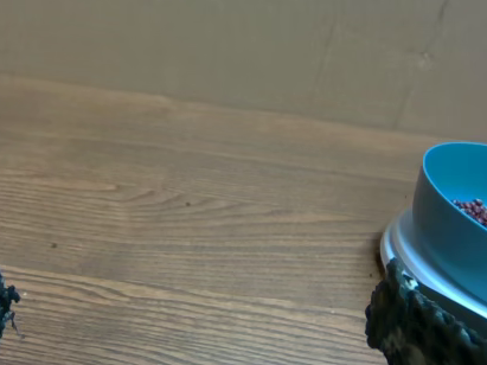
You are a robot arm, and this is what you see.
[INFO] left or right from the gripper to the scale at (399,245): right
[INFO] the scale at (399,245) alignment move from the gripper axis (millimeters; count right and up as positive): (169, -137)
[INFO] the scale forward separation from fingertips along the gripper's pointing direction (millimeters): 181
